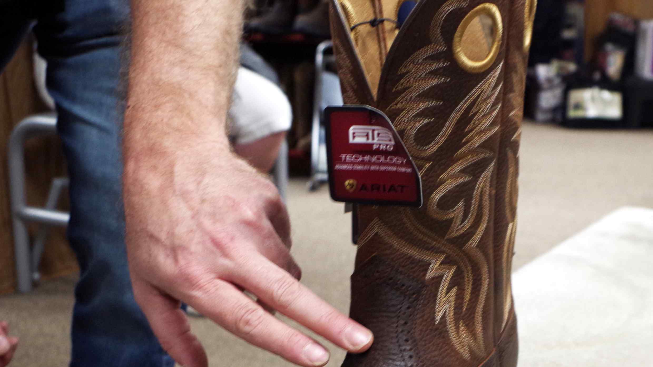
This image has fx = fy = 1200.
1. Give me the range from the camera to the red hang tag. (Unit: centimetres) Round it. Answer in a sentence.
From the viewpoint of this photo, the red hang tag is 81 cm away.
2. Please tell me the depth of the spot at (475, 135) as seen from the camera. (Unit: centimetres) Round it. Answer in a sentence.
The estimated depth of the spot at (475, 135) from the camera is 82 cm.
3. Can you measure the red hang tag at pixel (368, 159) to the spot at (219, 27) (centimetres)? Round it. Answer in a sentence.
Going straight from the red hang tag at pixel (368, 159) to the spot at (219, 27) covers 17 cm.
4. Check whether the distance from the camera to the spot at (482, 177) exceeds 110 cm.
No
